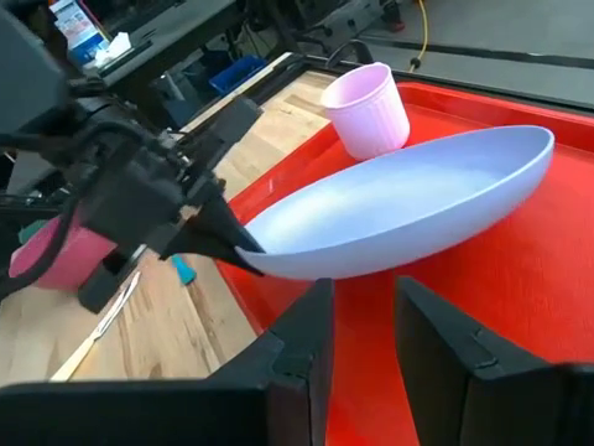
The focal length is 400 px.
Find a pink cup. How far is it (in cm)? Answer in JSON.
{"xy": [378, 107], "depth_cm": 43.1}
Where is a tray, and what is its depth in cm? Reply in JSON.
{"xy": [581, 278], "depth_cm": 28.8}
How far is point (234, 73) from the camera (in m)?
3.325
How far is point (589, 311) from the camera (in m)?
0.270
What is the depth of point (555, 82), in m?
1.922
